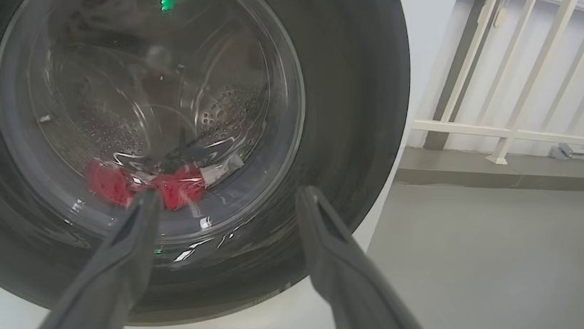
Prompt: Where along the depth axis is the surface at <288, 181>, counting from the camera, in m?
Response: 0.395 m

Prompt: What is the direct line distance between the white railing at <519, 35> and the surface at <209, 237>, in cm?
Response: 172.4 cm

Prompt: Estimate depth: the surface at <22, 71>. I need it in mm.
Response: 297 mm

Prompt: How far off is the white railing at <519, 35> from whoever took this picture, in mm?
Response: 1612 mm

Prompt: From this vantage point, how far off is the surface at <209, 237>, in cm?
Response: 40.6 cm

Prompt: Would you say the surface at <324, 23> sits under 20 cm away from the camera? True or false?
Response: False

